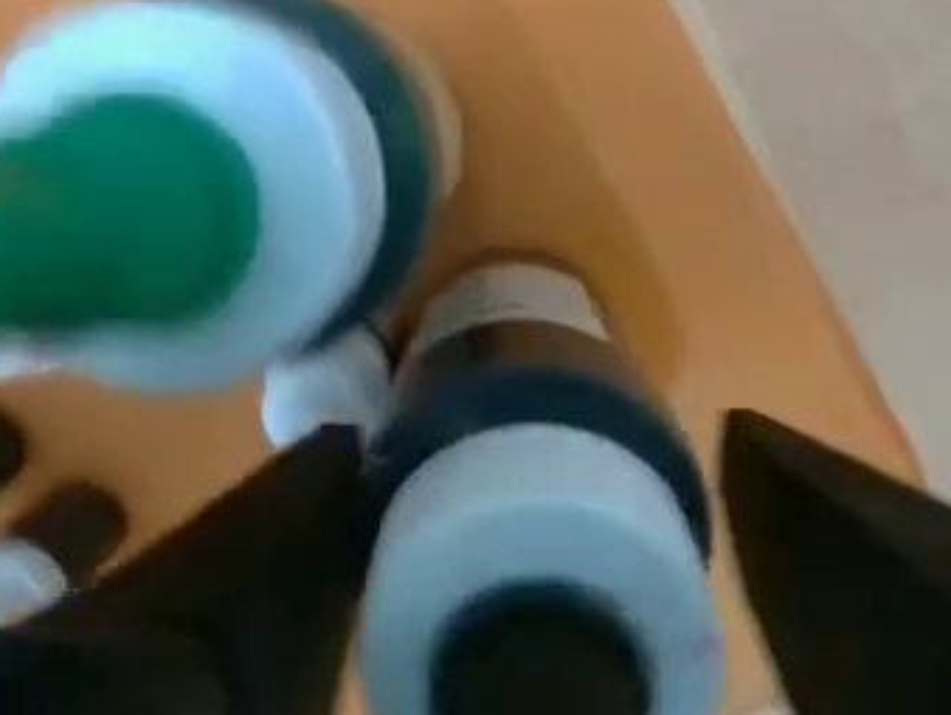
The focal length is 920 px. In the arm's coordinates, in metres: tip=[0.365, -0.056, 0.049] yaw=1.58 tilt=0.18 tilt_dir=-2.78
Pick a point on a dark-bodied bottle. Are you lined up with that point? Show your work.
Dark-bodied bottle: pixel (530, 524)
Where the gripper would land: (547, 443)
Gap right in the image ≈ -0.002 m
Gap up in the image ≈ 0.009 m (as if seen from straight overhead; perspective puts the point's pixel below the landing spot)
Image right, in the arm's axes = (cos(yaw), sin(yaw)) = (cos(1.58), sin(1.58)) = (-0.009, 1.000)
Image up, in the arm's axes = (-sin(yaw), cos(yaw)) = (-1.000, -0.009)
Move = gap right * image right + gap up * image up = -0.002 * (-0.009, 1.000) + 0.009 * (-1.000, -0.009) = (-0.009, -0.002) m
Target = tip + move = (0.365, -0.056) + (-0.009, -0.002) = (0.356, -0.058) m
Distance to move = sqrt((-0.009)^2 + (-0.002)^2) = 0.009 m
Lined up (within 0.02 m)? 0.009 < 0.02, so yes
